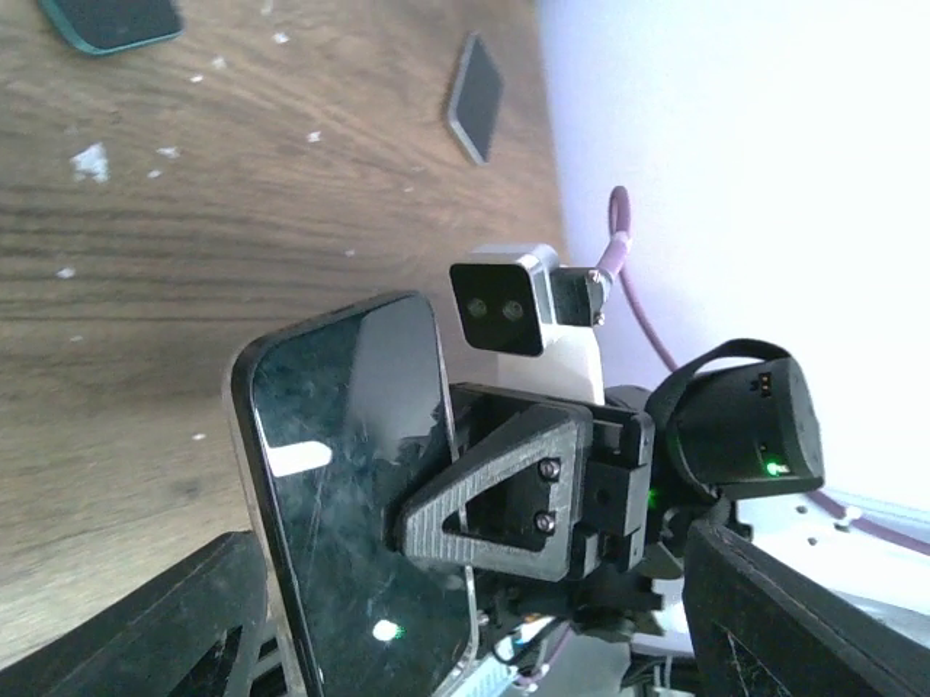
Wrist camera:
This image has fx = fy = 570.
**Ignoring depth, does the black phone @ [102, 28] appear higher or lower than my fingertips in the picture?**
Higher.

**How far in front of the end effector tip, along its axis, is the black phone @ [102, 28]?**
24.3 cm.

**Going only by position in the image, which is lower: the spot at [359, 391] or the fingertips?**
The fingertips.

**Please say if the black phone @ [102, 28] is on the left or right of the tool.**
Left.

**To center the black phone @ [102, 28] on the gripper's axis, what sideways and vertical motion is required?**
18.0 cm to the left and 10.0 cm up.

